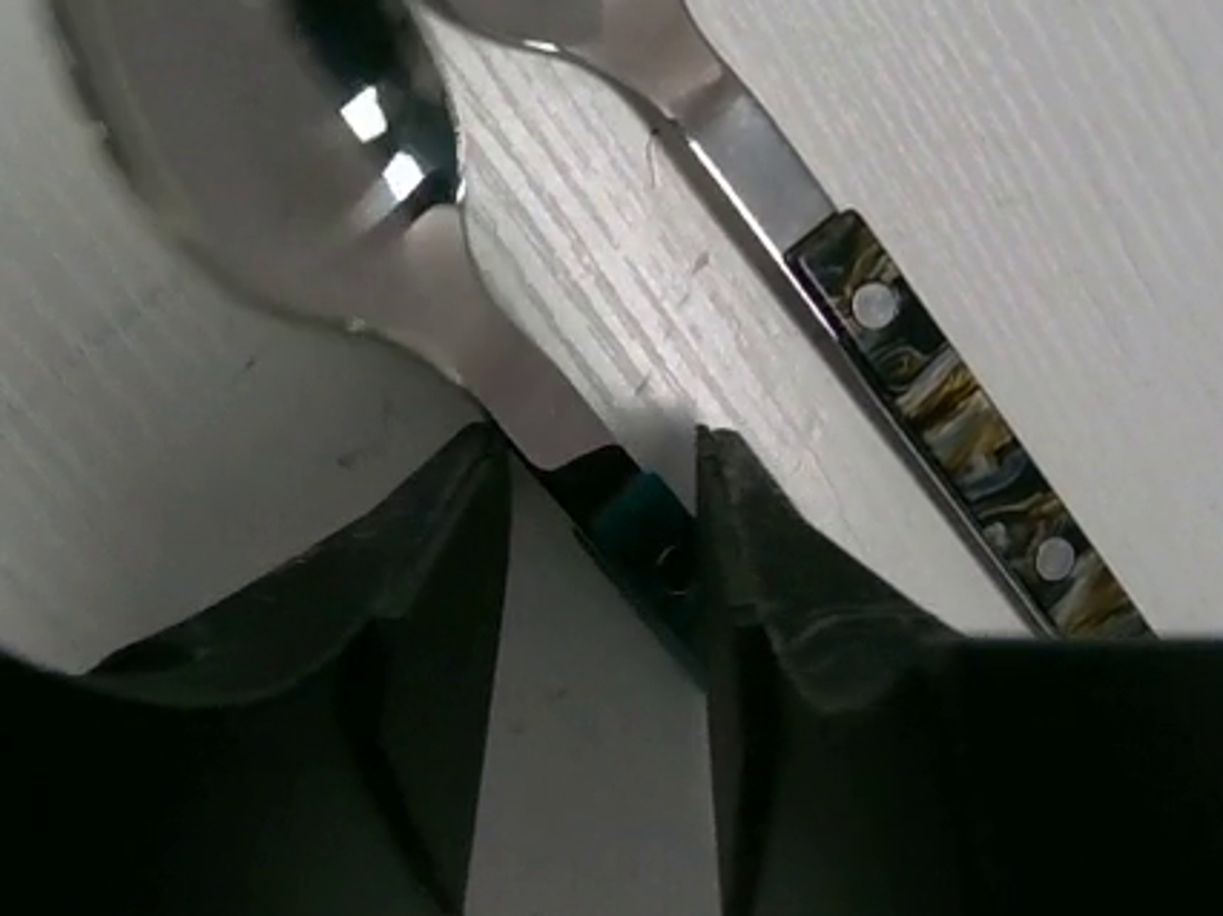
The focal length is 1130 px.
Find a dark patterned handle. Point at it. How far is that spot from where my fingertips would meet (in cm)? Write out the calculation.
Where the fingertips would meet: at (601, 454), depth ≈ 14.9 cm
Dark patterned handle: at (922, 380), depth ≈ 15.6 cm
Ahead = object depth − fingertip depth = 15.6 − 14.9 = 0.7 cm
Right of the fingertips ≈ 4.4 cm
Down from the fingertips ≈ -0.9 cm
Straight-line distance = √(ahead² + right² + down²) = √(0.7² + 4.4² + (-0.9)²) = 4.5 cm
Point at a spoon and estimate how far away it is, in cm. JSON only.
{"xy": [251, 73], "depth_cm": 13.8}
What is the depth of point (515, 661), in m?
0.153
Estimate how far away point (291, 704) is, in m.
0.059
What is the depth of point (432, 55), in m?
0.145
